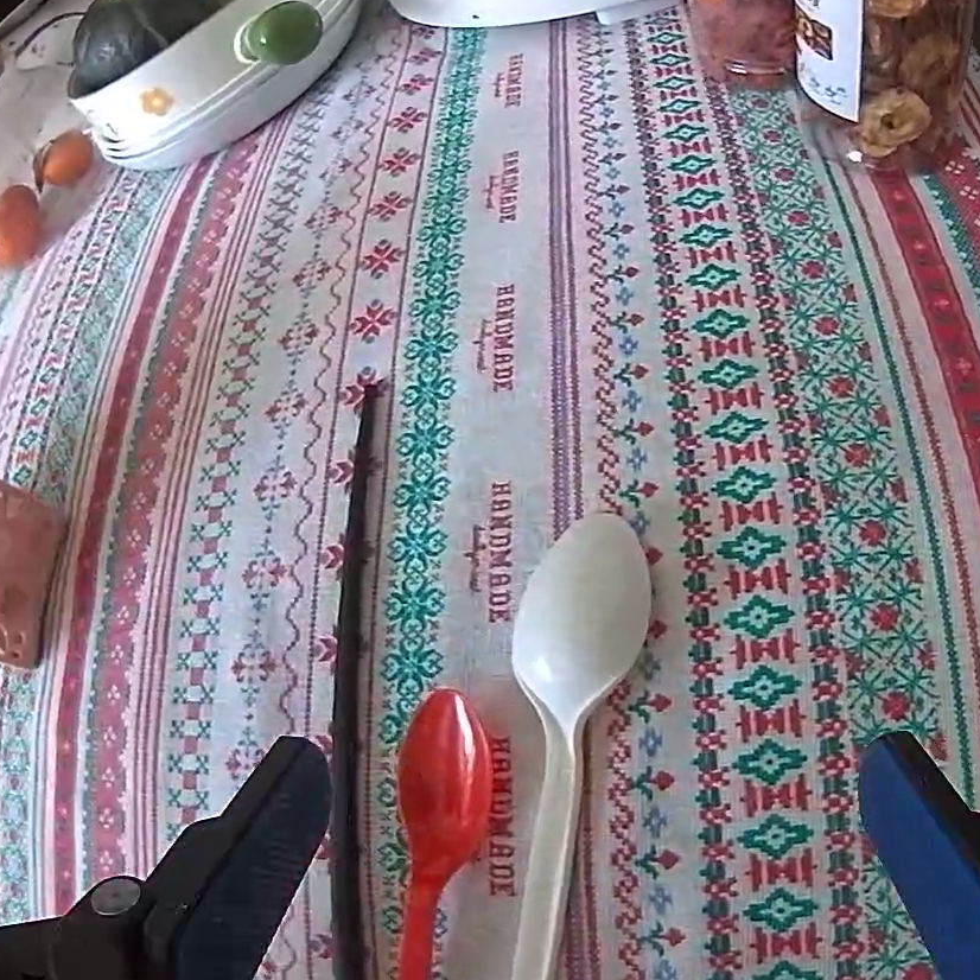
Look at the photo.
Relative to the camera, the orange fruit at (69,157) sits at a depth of 32.8 cm.
